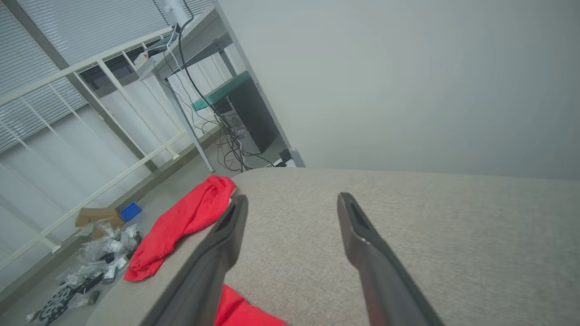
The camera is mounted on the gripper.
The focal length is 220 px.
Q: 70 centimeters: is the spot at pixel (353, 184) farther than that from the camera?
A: No.
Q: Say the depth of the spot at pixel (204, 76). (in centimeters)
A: 185.1 centimeters.
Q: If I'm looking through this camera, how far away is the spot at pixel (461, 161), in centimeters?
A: 50.0 centimeters.
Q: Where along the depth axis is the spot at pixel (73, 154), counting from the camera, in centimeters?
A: 150.1 centimeters.
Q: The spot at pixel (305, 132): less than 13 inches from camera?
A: No.
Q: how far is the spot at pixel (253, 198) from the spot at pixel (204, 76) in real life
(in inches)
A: 70.9 inches.
